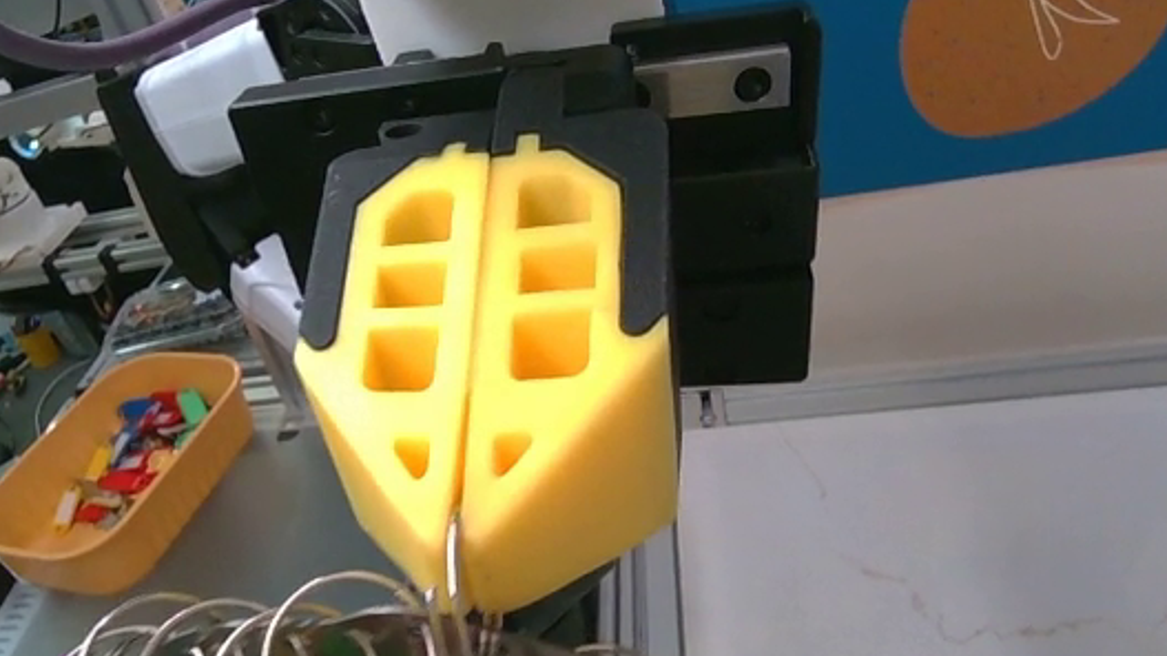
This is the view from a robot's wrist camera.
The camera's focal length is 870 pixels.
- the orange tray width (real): 249 millimetres
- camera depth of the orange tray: 747 millimetres
